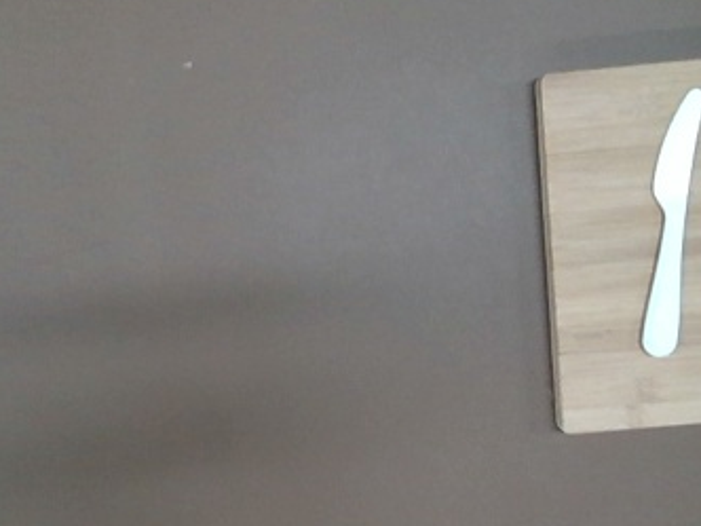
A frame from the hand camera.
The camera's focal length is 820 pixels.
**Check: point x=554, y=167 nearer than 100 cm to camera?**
Yes

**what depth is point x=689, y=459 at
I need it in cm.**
56.9 cm

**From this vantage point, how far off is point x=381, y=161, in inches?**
21.8 in

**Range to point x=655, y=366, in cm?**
55.1 cm

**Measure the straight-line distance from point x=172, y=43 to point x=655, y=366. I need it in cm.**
38.7 cm

